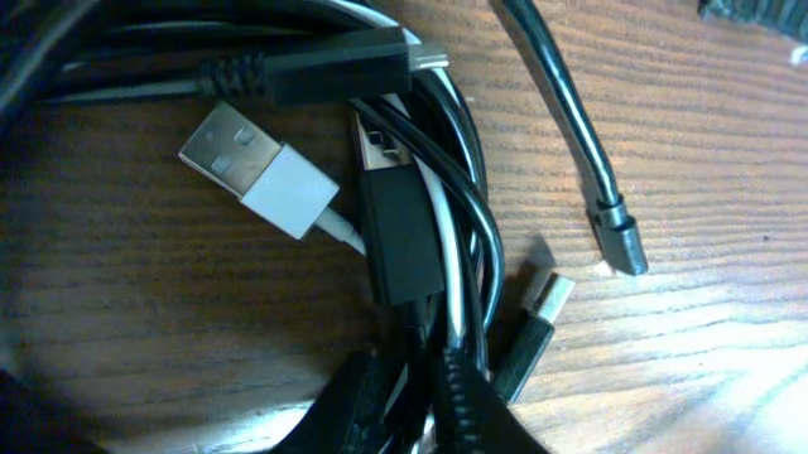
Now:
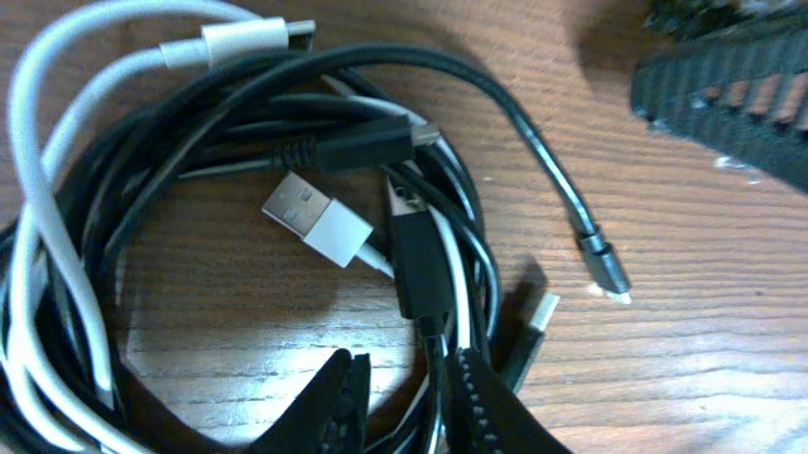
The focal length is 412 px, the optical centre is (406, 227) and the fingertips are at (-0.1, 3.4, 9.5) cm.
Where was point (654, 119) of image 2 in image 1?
[709, 1]
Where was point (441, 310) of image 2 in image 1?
[424, 294]
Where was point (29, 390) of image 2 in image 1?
out of view
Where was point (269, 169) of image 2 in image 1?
[193, 97]
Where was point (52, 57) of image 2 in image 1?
out of view
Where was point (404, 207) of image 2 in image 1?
[381, 159]
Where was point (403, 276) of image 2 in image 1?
[378, 252]
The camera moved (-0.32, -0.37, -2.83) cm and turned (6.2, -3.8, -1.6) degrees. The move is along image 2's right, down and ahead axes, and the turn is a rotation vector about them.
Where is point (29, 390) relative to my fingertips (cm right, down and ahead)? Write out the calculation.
Same point in image 1: out of view, so can't triangulate
Estimated depth ≈ 8.8 cm
Right of the camera = (x - centre x) × depth / focal length = (29 - 406) × 8.8 / 412 = -8.1 cm
Down from the camera = (y - centre y) × depth / focal length = (390 - 227) × 8.8 / 412 = 3.5 cm
From the fingertips = (right, down, depth) - fingertips = (-8.1, 3.5, 8.8) - (-0.1, 3.4, 9.5) = (-8.0, 0.1, -0.7) cm
Between the fingers? no
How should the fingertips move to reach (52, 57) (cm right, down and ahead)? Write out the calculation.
Same point in image 1: out of view, so can't triangulate
Estimated depth ≈ 8.5 cm
Right of the camera ≈ -7.4 cm
Down from the camera ≈ -3.6 cm
From the fingertips = (right, down, depth) - fingertips = (-7.4, -3.6, 8.5) - (-0.1, 3.4, 9.5) = (-7.3, -7.0, -1.0) cm
Between the fingers? no
